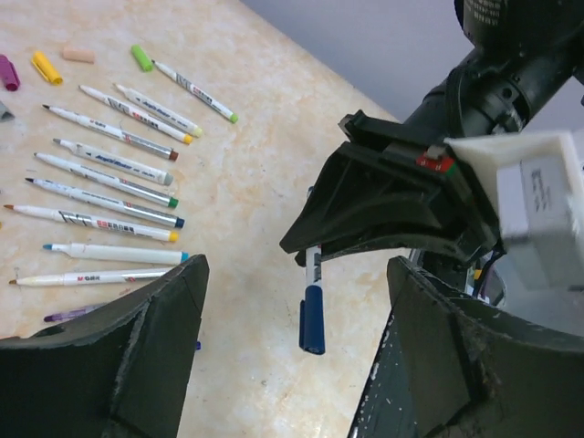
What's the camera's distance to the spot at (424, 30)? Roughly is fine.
The spot at (424, 30) sits 62 cm from the camera.
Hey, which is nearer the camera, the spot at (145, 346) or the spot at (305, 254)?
The spot at (145, 346) and the spot at (305, 254) differ in depth, and the closer of them is the spot at (145, 346).
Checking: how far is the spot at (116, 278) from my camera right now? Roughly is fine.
Along the camera's viewing axis, the spot at (116, 278) is 28 cm out.
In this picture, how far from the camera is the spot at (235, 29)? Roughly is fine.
Along the camera's viewing axis, the spot at (235, 29) is 61 cm out.
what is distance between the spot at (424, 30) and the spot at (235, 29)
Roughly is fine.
distance from the spot at (424, 30) to the spot at (235, 29) is roughly 33 cm
